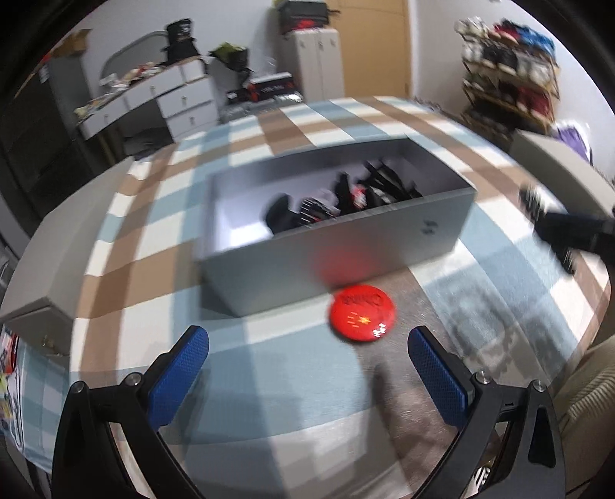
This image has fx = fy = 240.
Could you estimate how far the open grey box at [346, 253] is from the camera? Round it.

about 0.14m

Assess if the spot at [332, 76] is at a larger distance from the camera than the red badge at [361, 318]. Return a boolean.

true

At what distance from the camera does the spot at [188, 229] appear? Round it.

about 0.23m

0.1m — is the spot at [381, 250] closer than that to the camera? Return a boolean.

false

